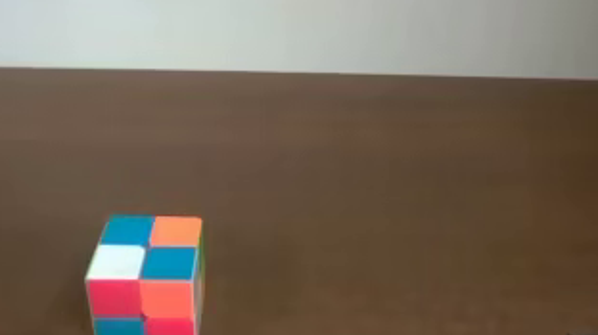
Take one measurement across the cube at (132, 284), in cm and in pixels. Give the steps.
Physical span ≈ 5.3 cm
Opposite edges: (87, 284), (202, 284)
Span in pixels = 202 − 87 = 115 px
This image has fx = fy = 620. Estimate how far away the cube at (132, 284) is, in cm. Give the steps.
Depth = focal length × physical span / span in pixels = 620 × 5.3 / 115 = 28.6 cm
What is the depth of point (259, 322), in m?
0.332
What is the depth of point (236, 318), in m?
0.335
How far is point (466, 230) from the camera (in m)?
0.407
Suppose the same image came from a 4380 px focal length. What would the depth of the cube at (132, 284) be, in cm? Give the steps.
Depth = focal length × physical span / span in pixels = 4380 × 5.3 / 115 = 201.9 cm
